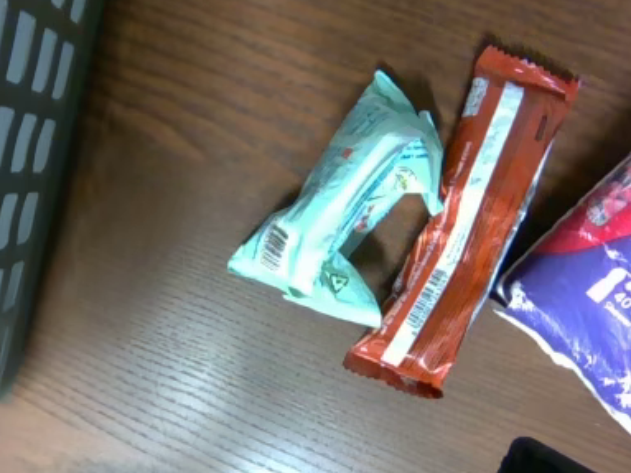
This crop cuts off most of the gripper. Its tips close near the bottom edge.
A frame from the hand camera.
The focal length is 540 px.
Does the end effector need a leftward or rightward shift to align with the barcode located at (277, 236)?
=> right
How far forward until the jaws are level with the barcode located at (277, 236), in centimeters? A rough figure will do. Number only.
=> 17
lateral/vertical alignment correction for the green packet
(Unit: centimeters) A rough figure will do. Number only. Count right and up as positive.
=> [6, 1]
depth from camera for the green packet
(Unit: centimeters) A rough figure will do. Number only.
=> 24
